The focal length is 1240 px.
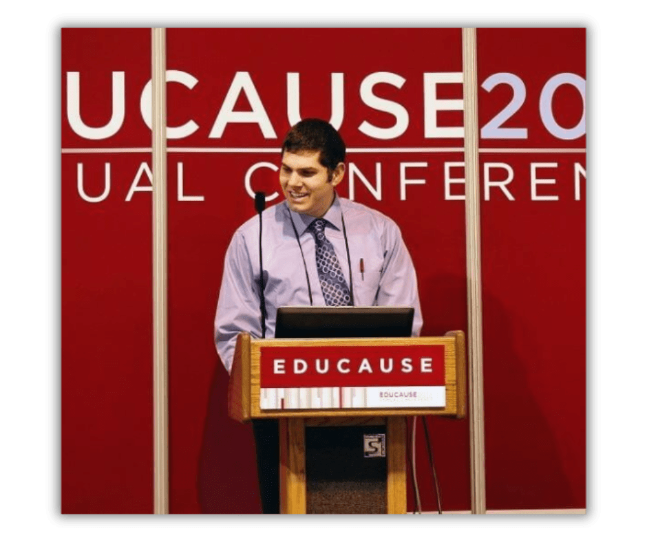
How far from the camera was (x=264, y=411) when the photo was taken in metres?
4.54

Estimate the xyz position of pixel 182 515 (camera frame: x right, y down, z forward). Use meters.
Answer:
(-0.61, 1.06, 5.35)

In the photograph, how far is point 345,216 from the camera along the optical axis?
5508 millimetres

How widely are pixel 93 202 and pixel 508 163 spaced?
1.88 metres

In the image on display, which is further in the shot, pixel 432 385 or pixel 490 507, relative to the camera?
pixel 490 507

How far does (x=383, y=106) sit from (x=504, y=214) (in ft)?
2.41

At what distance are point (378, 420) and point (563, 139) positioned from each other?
169 centimetres

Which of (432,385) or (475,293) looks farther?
(475,293)

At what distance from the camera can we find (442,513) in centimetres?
564

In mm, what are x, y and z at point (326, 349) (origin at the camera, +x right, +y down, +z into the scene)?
(11, 290, 4590)

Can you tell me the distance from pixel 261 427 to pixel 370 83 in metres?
1.64

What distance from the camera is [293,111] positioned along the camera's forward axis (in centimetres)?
556

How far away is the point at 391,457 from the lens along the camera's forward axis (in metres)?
4.73

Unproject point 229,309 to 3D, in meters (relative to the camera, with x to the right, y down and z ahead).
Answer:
(-0.41, 0.17, 5.38)

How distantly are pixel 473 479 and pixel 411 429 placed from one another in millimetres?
363

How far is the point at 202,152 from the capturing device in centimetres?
557

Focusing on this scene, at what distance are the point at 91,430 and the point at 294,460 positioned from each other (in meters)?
1.28

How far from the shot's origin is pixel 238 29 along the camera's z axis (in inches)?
218

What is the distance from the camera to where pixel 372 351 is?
15.1ft

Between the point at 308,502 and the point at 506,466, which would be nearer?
the point at 308,502

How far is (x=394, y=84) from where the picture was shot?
5570 mm
